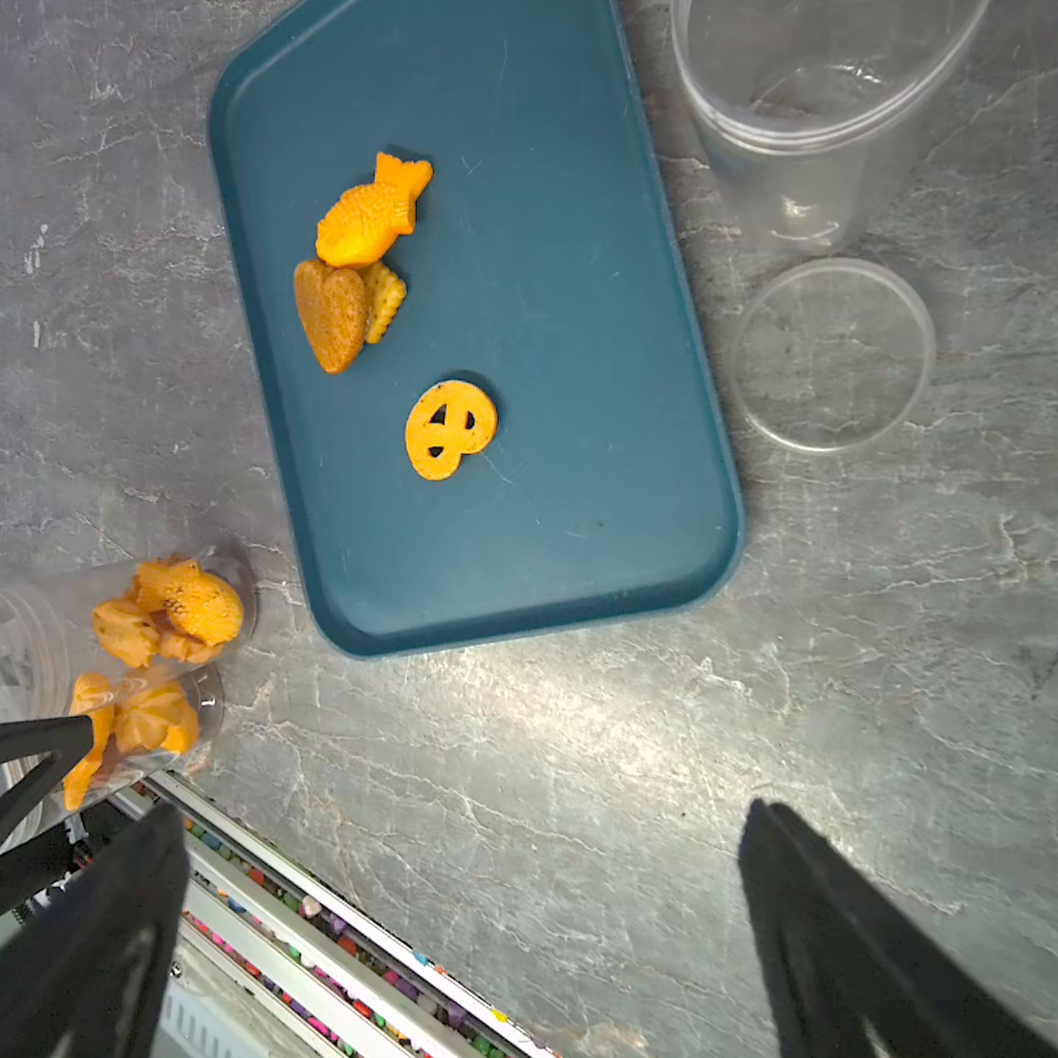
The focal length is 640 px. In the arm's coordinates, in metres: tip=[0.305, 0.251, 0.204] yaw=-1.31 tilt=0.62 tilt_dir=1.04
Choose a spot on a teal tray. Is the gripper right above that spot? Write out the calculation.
Teal tray: at (454, 53)
Where the gripper would land: (671, 599)
Offset right in the image ≈ -0.101 m
Offset up in the image ≈ 0.228 m
Image right, in the arm's axes = (cos(yaw), sin(yaw)) = (cos(-1.31), sin(-1.31)) = (0.258, -0.966)
Image up, in the arm's axes = (-sin(yaw), cos(yaw)) = (0.966, 0.258)
Move = offset right × image right + offset up × image up = -0.101 × (0.258, -0.966) + 0.228 × (0.966, 0.258) = (0.194, 0.156) m
Goal = tip + move = (0.305, 0.251) + (0.194, 0.156) = (0.499, 0.407) m
Distance to move = √(0.194² + 0.156²) = 0.249 m
Lined up (within 0.02 m)? 0.249 ≥ 0.02, so no
